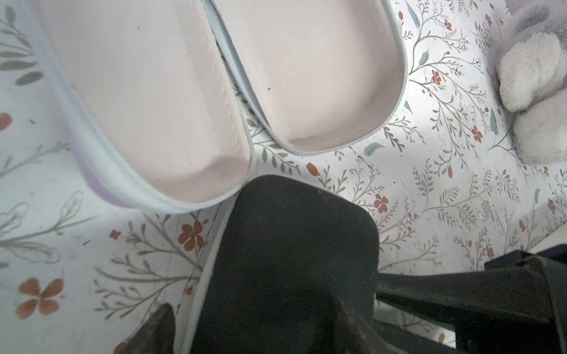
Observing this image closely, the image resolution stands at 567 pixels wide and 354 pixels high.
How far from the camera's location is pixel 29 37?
9.0cm

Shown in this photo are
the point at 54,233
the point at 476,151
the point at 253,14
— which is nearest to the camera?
the point at 54,233

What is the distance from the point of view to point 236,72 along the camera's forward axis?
12.3 cm

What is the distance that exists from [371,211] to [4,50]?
0.200m

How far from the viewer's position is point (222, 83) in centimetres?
11.6

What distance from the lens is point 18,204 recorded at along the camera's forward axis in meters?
0.079

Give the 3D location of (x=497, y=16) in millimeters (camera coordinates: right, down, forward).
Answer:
(292, -208, 368)

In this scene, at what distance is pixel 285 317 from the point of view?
0.271 feet

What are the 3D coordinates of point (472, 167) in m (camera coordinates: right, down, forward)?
(0.179, -0.008, 0.252)

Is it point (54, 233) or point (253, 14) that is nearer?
point (54, 233)

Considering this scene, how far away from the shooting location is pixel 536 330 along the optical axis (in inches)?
4.43

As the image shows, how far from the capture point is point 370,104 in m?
0.144

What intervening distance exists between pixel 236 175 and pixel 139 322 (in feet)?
0.221

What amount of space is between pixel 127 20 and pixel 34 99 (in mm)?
49

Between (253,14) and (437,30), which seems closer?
(253,14)

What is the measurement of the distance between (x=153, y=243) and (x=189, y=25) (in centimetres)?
9.8

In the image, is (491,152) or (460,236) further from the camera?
(491,152)

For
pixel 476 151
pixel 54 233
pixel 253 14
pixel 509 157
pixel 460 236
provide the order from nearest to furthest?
pixel 54 233, pixel 253 14, pixel 460 236, pixel 476 151, pixel 509 157

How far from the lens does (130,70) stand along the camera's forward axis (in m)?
0.098

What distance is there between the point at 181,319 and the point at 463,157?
0.270 m

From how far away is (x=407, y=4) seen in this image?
0.842 feet

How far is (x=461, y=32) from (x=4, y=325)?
1.400ft

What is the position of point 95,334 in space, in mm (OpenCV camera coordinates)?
(-70, 54, 82)
